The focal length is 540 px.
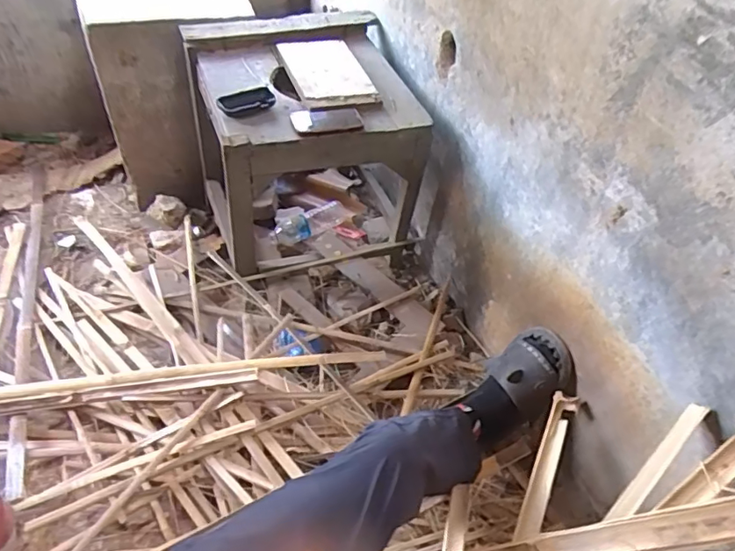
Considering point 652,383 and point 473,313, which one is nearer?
point 652,383

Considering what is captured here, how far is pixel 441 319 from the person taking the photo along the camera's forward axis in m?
1.260

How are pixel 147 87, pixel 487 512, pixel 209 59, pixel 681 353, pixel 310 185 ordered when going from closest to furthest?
1. pixel 681 353
2. pixel 487 512
3. pixel 209 59
4. pixel 147 87
5. pixel 310 185

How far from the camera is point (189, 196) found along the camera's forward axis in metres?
1.497

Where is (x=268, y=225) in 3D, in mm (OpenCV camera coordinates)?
(-269, -135, 1497)

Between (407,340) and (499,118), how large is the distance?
0.505 metres

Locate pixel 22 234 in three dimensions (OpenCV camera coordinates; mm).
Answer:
(-821, -97, 1330)

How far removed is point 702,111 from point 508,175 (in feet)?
1.320

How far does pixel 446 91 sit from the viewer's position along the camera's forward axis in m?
1.134

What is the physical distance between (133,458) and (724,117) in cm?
99.9

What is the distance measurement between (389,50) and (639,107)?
2.440 feet

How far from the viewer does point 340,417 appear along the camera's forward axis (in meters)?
1.077

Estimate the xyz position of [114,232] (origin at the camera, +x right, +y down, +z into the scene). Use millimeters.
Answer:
(-635, -109, 1395)

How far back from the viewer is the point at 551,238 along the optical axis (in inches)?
36.93

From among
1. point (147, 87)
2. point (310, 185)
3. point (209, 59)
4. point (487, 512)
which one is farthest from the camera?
point (310, 185)

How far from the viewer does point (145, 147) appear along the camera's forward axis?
1439mm

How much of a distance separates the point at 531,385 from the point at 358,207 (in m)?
0.736

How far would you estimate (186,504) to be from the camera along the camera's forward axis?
93.5 cm

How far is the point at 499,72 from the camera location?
3.143 ft

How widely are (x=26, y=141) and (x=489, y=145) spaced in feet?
4.286

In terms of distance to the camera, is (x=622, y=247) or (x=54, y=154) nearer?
(x=622, y=247)

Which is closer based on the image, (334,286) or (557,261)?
(557,261)

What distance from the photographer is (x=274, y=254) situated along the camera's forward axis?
4.695ft
